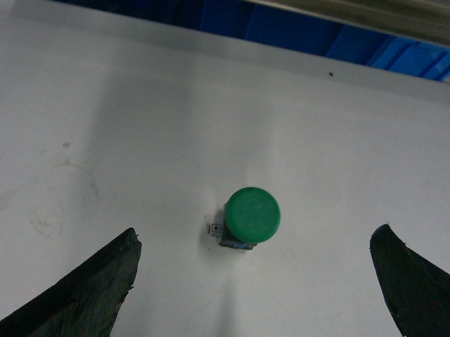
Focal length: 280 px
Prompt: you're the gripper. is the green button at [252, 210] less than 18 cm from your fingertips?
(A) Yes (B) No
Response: (A) Yes

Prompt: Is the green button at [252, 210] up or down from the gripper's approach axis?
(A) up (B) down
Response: (B) down

